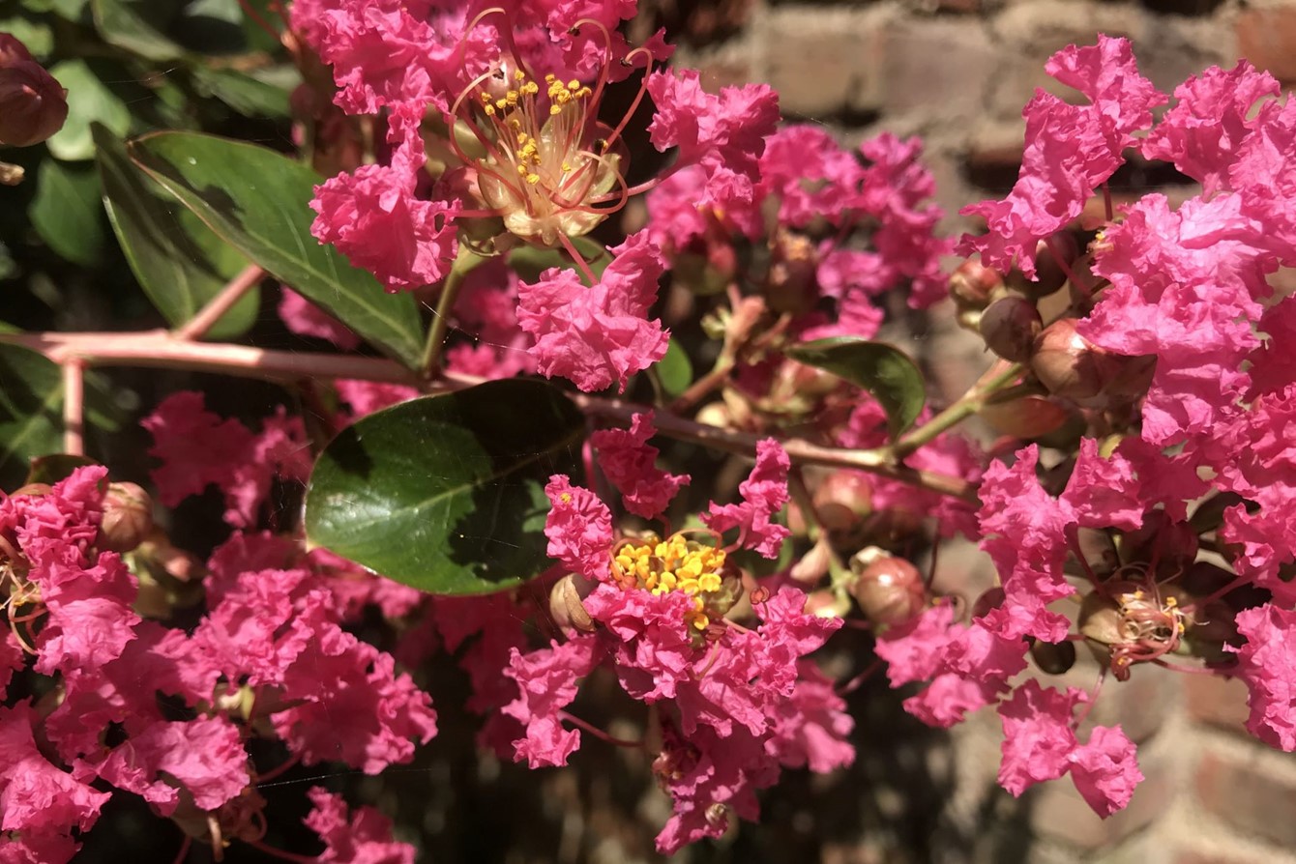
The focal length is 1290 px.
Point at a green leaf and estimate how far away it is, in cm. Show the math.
Pixel: (277, 228)
Opposite edges: (157, 132), (422, 350)
Span in the image = sqrt((422 - 157)^2 + (350 - 132)^2) = 343 px
Real span ≈ 4.1 cm
Distance = focal length * real span / span in the image = 1290 * 4.1 / 343 = 15.4 cm
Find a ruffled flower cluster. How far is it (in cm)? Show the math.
Pixel: (683, 640)
Opposite edges: (598, 434), (757, 815)
Span in the image = sqrt((757 - 598)^2 + (815 - 434)^2) = 413 px
Real span ≈ 4.6 cm
Distance = focal length * real span / span in the image = 1290 * 4.6 / 413 = 14.4 cm
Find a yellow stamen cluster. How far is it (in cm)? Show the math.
Pixel: (675, 573)
Opposite edges: (617, 549), (728, 598)
Span in the image = sqrt((728 - 617)^2 + (598 - 549)^2) = 121 px
Real span ≈ 1.4 cm
Distance = focal length * real span / span in the image = 1290 * 1.4 / 121 = 14.9 cm
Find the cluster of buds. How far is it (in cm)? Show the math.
Pixel: (1045, 343)
Opposite edges: (972, 261), (1086, 408)
Span in the image = sqrt((1086 - 972)^2 + (408 - 261)^2) = 186 px
Real span ≈ 2.1 cm
Distance = focal length * real span / span in the image = 1290 * 2.1 / 186 = 14.6 cm
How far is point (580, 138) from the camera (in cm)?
15.0
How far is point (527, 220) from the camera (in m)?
0.144
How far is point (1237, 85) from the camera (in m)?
0.136
